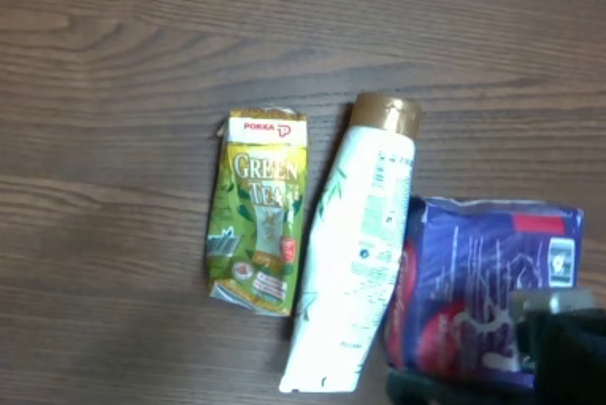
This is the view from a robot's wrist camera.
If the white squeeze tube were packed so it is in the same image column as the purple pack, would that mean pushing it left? no
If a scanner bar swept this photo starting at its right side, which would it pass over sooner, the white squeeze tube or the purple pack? the purple pack
